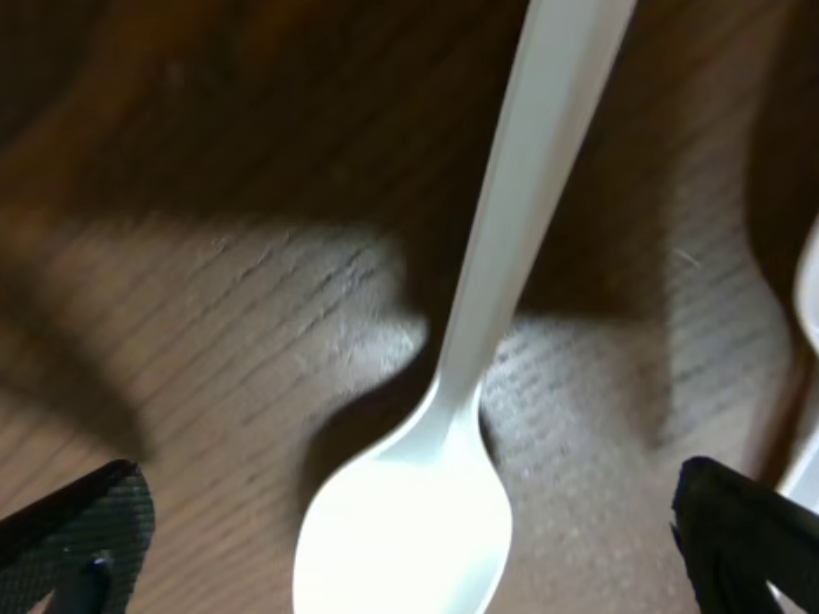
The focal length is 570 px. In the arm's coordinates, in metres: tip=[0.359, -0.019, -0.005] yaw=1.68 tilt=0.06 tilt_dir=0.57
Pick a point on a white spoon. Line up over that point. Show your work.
White spoon: pixel (404, 538)
Going straight down, the gripper lands at: (399, 478)
Error right in the image ≈ 0.000 m
Error up in the image ≈ -0.015 m
Image right, in the arm's axes = (cos(yaw), sin(yaw)) = (cos(1.68), sin(1.68)) = (-0.109, 0.994)
Image up, in the arm's axes = (-sin(yaw), cos(yaw)) = (-0.994, -0.109)
Move = error right × image right + error up × image up = 0.000 × (-0.109, 0.994) + (-0.015) × (-0.994, -0.109) = (0.015, 0.002) m
Target = tip + move = (0.359, -0.019) + (0.015, 0.002) = (0.374, -0.017) m
Length of the move = √(0.015² + 0.002²) = 0.015 m
Lined up before moving (within 0.02 m)? 0.015 < 0.02, so yes
